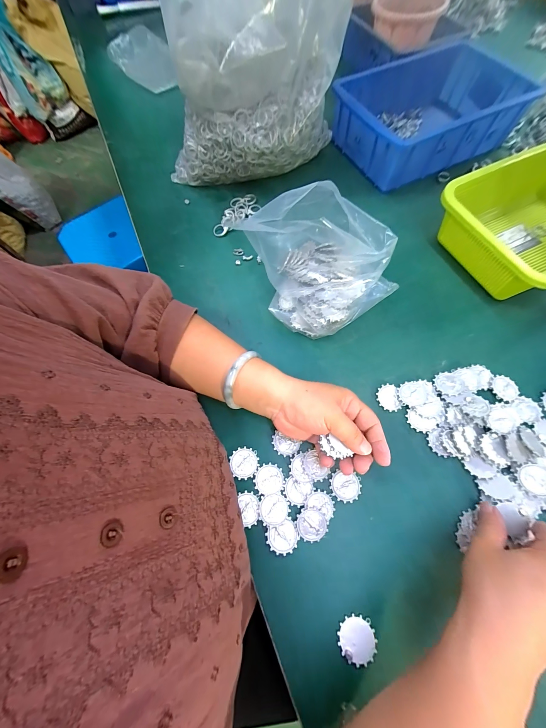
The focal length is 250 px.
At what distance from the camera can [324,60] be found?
0.343 m

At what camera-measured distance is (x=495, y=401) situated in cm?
30.5

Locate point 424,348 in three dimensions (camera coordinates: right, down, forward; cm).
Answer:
(20.7, -2.1, 34.6)

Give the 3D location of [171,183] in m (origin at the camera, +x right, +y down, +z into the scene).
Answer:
(-0.189, -0.336, 0.471)

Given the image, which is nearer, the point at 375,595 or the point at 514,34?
the point at 375,595

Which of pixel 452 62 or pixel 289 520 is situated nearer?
pixel 289 520

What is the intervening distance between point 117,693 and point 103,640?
2.3cm

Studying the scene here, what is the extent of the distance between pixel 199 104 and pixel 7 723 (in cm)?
55.3

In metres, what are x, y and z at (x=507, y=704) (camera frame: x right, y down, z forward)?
(0.148, 0.215, 0.159)

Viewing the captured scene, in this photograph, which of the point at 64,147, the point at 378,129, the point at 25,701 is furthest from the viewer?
the point at 64,147

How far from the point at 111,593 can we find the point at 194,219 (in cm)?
48.5

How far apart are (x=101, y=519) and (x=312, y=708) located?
0.258 meters

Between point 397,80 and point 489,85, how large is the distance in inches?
6.26

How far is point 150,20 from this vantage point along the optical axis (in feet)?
2.273

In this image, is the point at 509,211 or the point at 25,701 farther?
the point at 509,211

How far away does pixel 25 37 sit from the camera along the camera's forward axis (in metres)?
1.212

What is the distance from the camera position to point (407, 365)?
0.335m

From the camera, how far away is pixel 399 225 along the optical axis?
41.6 cm

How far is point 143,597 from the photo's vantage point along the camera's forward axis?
0.150 metres

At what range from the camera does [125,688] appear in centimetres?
12.7

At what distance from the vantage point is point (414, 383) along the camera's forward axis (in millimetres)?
318

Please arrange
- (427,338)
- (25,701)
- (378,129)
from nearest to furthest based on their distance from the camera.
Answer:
(25,701) < (427,338) < (378,129)

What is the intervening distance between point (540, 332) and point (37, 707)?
0.548 meters
